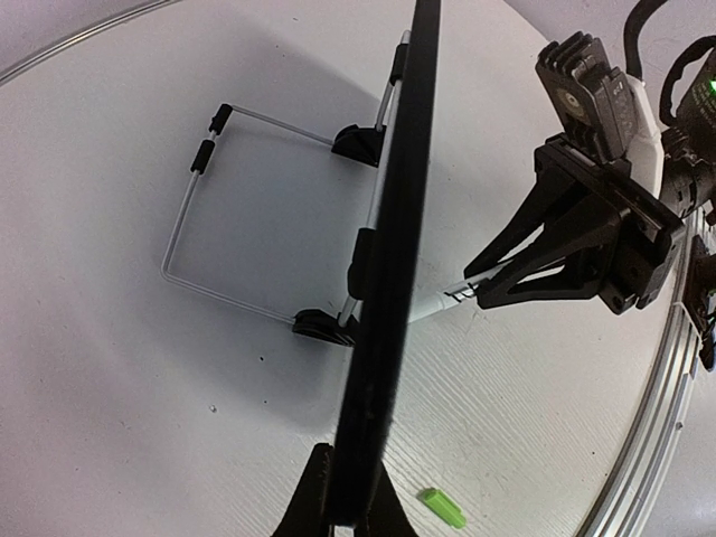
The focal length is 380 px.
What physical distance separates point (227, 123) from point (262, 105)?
38 mm

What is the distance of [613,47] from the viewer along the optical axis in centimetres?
50.3

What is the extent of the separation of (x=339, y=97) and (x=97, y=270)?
0.265 m

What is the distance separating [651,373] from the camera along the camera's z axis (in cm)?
36.3

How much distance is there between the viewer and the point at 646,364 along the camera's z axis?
364mm

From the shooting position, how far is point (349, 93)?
1.166ft

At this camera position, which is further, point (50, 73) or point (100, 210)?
point (50, 73)

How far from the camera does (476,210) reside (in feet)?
1.146

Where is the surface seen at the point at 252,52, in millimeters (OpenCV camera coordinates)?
(-98, -214, 341)

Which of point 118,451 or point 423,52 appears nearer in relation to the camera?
point 423,52

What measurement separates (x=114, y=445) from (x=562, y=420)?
369 millimetres

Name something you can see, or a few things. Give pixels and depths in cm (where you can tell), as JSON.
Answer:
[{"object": "green marker cap", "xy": [443, 507], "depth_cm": 23.7}, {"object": "wire stand", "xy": [203, 156]}]

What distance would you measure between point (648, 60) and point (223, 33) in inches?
27.21

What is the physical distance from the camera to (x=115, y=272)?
23.4 centimetres

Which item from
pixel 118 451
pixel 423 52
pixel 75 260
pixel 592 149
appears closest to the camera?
pixel 423 52

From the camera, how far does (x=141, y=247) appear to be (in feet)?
0.806

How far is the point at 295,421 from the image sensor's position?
9.39 inches

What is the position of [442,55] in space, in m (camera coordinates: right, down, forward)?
(0.122, -0.266, 0.434)
